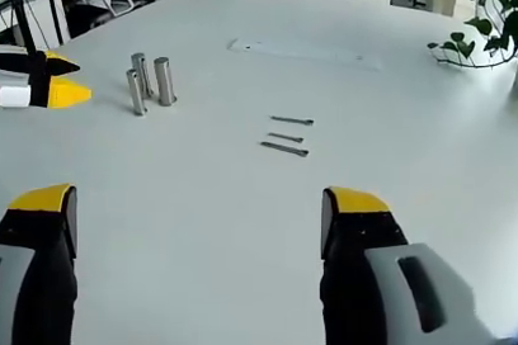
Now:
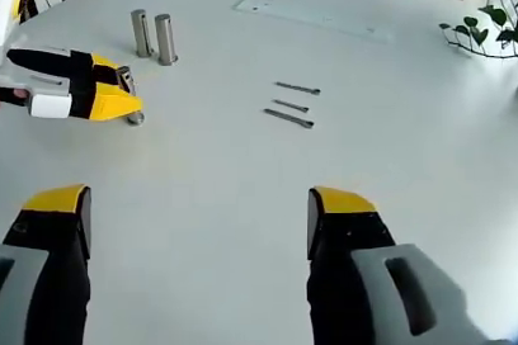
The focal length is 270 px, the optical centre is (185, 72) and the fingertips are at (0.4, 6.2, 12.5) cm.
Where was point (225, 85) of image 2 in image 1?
[222, 122]
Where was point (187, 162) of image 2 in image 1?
[188, 195]
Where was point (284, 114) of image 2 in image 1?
[280, 145]
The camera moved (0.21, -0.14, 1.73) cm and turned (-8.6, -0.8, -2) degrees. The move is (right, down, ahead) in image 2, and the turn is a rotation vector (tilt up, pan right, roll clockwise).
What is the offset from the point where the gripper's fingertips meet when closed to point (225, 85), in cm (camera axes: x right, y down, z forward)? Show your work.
Same point in image 1: (222, 122)
Lens distortion: small
Without the rotation = (222, 122) rotated by (8.6, 0.8, 2) degrees = (224, 82)
Shift in y = 82 - 85 = -3 px, too small to triangulate
Estimated depth ~ 30.6 cm
Right of the camera = (x - centre x) * depth / focal length = (225 - 185) * 30.6 / 270 = 4.5 cm
Down from the camera = (y - centre y) * depth / focal length = (85 - 72) * 30.6 / 270 = 1.5 cm
Offset = (right, down, depth) - fingertips = (4.5, 1.5, 30.6) - (0.4, 6.2, 12.5) = (4.1, -4.7, 18.1) cm
Between the fingers? no
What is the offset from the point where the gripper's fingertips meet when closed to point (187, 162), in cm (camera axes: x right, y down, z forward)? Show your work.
Same point in image 1: (188, 195)
Lens distortion: too large to triangulate
Estimated depth ~ 22.3 cm
Right of the camera ~ 0.2 cm
Down from the camera ~ 7.8 cm
Offset = (right, down, depth) - fingertips = (0.2, 7.8, 22.3) - (0.4, 6.2, 12.5) = (-0.2, 1.6, 9.8) cm
Between the fingers? no
